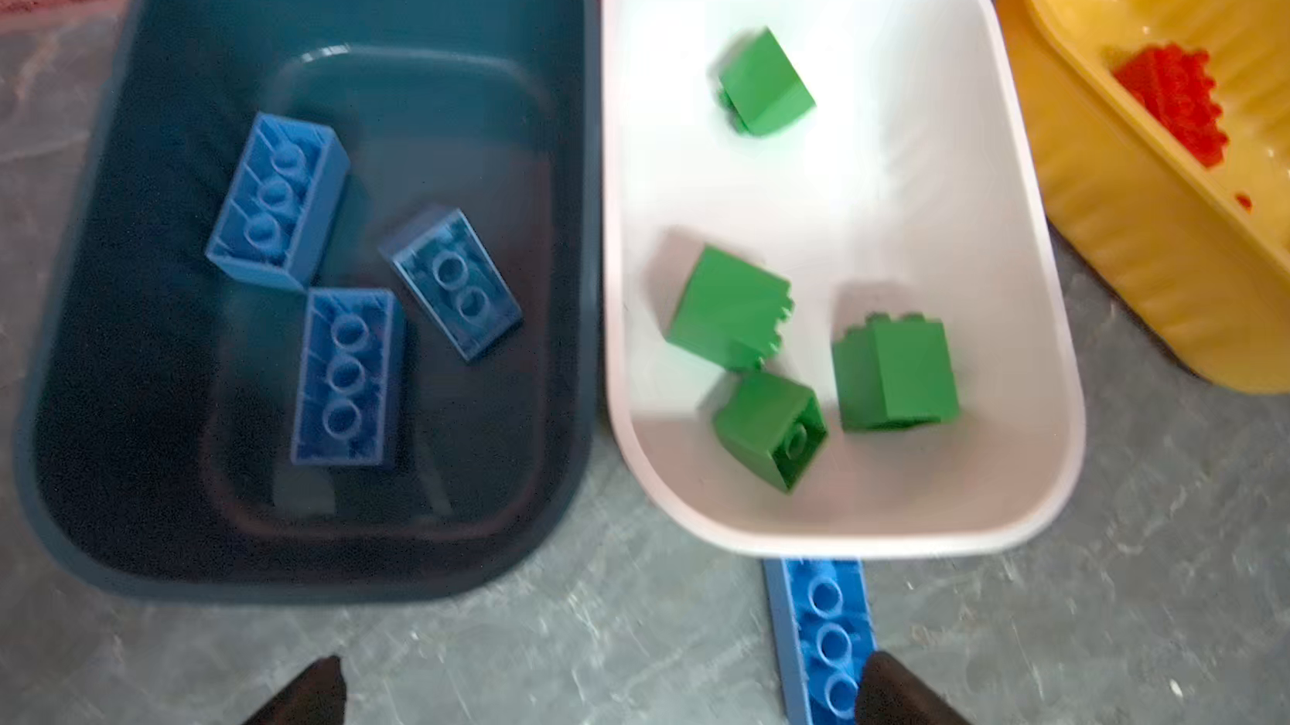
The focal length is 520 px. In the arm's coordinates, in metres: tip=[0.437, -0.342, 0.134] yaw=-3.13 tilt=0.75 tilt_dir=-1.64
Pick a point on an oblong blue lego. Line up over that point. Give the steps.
Oblong blue lego: pixel (346, 424)
Where the gripper would land: (573, 613)
Offset right in the picture ≈ -0.088 m
Offset up in the picture ≈ 0.067 m
Picture right, in the arm's axes = (cos(yaw), sin(yaw)) = (cos(-3.13), sin(-3.13)) = (-1.000, -0.012)
Picture up, in the arm's axes = (-sin(yaw), cos(yaw)) = (0.012, -1.000)
Move = offset right × picture right + offset up × picture up = -0.088 × (-1.000, -0.012) + 0.067 × (0.012, -1.000) = (0.089, -0.066) m
Goal = tip + move = (0.437, -0.342) + (0.089, -0.066) = (0.526, -0.408) m
Length of the move = √(0.089² + (-0.066)²) = 0.111 m
Lined up before moving (within 0.02 m)? 0.111 ≥ 0.02, so no
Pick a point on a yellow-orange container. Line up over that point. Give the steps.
Yellow-orange container: pixel (1109, 199)
Where the gripper would land: (573, 613)
Offset right in the picture ≈ 0.243 m
Offset up in the picture ≈ 0.163 m
Picture right, in the arm's axes = (cos(yaw), sin(yaw)) = (cos(-3.13), sin(-3.13)) = (-1.000, -0.012)
Picture up, in the arm's axes = (-sin(yaw), cos(yaw)) = (0.012, -1.000)
Move = offset right × picture right + offset up × picture up = 0.243 × (-1.000, -0.012) + 0.163 × (0.012, -1.000) = (-0.241, -0.166) m
Goal = tip + move = (0.437, -0.342) + (-0.241, -0.166) = (0.196, -0.508) m
Length of the move = √((-0.241)² + (-0.166)²) = 0.293 m
Lined up before moving (within 0.02 m)? 0.293 ≥ 0.02, so no
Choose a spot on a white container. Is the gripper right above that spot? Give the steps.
White container: pixel (882, 202)
Where the gripper would land: (573, 613)
Offset right in the picture ≈ 0.154 m
Offset up in the picture ≈ 0.178 m
Picture right, in the arm's axes = (cos(yaw), sin(yaw)) = (cos(-3.13), sin(-3.13)) = (-1.000, -0.012)
Picture up, in the arm's axes = (-sin(yaw), cos(yaw)) = (0.012, -1.000)
Move = offset right × picture right + offset up × picture up = 0.154 × (-1.000, -0.012) + 0.178 × (0.012, -1.000) = (-0.152, -0.180) m
Goal = tip + move = (0.437, -0.342) + (-0.152, -0.180) = (0.285, -0.522) m
Length of the move = √((-0.152)² + (-0.180)²) = 0.236 m
Lined up (within 0.02 m)? 0.236 ≥ 0.02, so no
